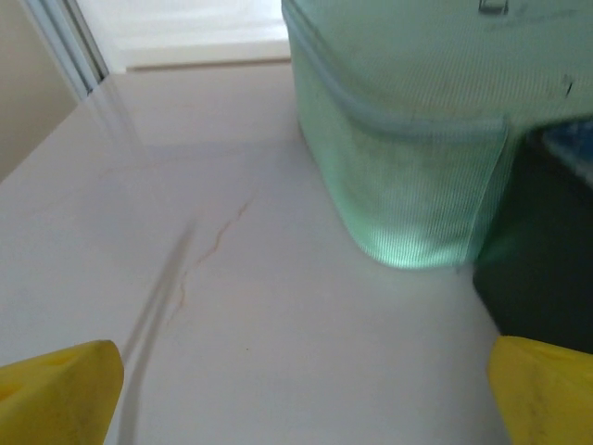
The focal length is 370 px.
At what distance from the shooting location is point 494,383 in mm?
91

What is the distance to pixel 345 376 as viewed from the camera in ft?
0.52

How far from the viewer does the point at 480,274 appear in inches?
6.98

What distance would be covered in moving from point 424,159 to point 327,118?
70 mm

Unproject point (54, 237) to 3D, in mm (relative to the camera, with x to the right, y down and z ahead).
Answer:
(-160, 10, 239)

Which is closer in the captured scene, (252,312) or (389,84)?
(389,84)

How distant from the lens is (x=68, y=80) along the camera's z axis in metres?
0.42

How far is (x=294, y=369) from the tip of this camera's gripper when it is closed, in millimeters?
77

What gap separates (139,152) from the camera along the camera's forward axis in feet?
0.99

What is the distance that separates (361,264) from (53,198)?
0.23 metres

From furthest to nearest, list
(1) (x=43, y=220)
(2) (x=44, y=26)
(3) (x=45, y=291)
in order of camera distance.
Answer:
(2) (x=44, y=26) > (1) (x=43, y=220) > (3) (x=45, y=291)

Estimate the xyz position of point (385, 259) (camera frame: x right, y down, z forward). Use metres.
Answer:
(0.047, 0.020, 0.193)

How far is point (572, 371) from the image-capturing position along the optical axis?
0.07 metres

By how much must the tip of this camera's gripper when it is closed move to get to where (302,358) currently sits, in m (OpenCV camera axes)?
(0.001, 0.028, 0.073)

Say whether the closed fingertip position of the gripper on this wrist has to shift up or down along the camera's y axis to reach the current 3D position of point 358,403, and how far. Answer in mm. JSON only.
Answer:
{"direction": "down", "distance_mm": 41}

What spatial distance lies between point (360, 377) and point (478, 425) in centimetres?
4.8

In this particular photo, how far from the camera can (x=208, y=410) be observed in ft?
0.51

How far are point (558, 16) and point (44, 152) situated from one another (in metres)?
0.39

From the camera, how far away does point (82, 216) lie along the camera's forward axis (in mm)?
251

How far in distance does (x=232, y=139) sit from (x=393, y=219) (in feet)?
0.58

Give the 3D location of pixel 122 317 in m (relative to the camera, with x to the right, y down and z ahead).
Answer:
(-0.092, 0.050, 0.191)

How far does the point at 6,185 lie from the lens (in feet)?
0.94

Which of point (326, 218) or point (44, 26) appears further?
point (44, 26)

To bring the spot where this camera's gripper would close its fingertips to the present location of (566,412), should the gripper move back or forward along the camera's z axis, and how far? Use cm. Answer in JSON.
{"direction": "back", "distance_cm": 2.6}

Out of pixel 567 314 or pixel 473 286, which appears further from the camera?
pixel 473 286

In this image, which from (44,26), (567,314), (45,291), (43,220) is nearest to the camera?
(567,314)

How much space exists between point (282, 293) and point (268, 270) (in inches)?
0.70
